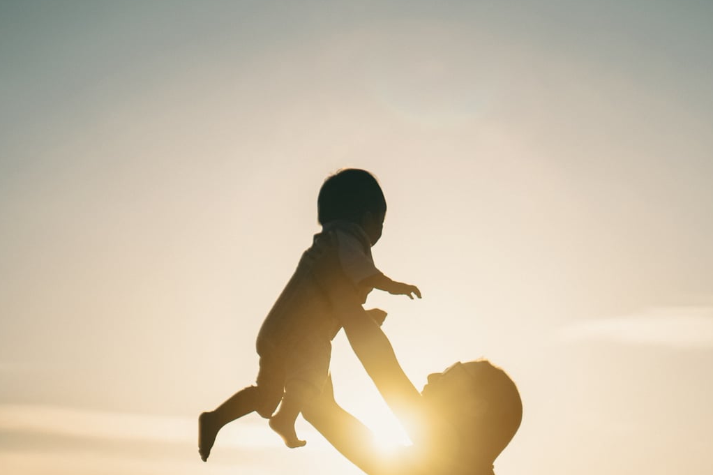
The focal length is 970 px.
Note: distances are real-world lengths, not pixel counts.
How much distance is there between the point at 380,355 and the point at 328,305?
30 cm

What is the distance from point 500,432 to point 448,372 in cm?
24

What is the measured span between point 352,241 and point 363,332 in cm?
35

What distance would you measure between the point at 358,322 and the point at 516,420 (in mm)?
723

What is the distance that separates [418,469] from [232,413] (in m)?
0.93

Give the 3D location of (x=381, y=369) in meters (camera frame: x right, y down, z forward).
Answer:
(0.06, 0.33, 2.41)

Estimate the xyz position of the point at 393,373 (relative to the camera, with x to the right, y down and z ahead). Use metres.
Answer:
(0.10, 0.34, 2.41)

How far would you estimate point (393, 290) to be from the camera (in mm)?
2741

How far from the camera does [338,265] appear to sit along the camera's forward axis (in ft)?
8.79

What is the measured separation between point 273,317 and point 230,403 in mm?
726

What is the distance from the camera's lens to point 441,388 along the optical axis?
2.84 metres

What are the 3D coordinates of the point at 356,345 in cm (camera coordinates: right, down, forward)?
(0, 28, 246)

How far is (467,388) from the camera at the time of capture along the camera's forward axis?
2834 mm

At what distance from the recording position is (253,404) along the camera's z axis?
10.5 feet

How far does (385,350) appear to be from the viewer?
244 centimetres

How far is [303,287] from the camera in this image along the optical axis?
271cm

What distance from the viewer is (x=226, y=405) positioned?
336 cm

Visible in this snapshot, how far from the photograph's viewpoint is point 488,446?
9.39ft
